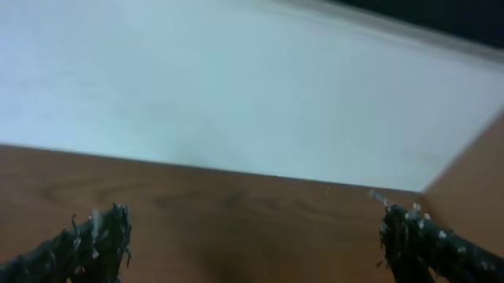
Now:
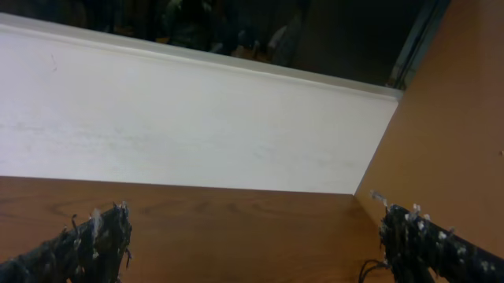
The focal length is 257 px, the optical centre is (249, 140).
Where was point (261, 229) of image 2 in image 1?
[309, 237]
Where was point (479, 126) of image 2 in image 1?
out of view
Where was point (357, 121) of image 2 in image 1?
[454, 100]
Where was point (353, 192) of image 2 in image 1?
[422, 190]
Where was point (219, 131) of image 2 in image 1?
[263, 103]
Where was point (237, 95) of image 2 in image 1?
[295, 53]
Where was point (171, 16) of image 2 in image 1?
out of view
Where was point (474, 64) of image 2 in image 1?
out of view
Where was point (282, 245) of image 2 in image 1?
[337, 262]
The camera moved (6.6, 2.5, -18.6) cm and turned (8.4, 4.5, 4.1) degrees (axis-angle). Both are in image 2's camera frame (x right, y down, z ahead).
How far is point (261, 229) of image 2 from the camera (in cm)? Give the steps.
In image 1: (309, 237)
Lens distortion: small
Without the rotation = (309, 237) rotated by (-8.4, -4.5, -4.1) degrees = (300, 277)
Parallax in y = 277 - 229 = 48 px
Pixels from centre = 277 - 140 = 137 px
Depth = (focal length * move down - pixels from centre * move ahead) / parallax = (257 * 2.5 - 137 * (-18.6)) / 48 = (642.5 - (-2548.2)) / 48 = 3190.7 / 48 = 66.5 cm
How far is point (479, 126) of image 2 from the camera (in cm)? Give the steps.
In image 1: out of view, so can't triangulate
Depth ~ 55.3 cm
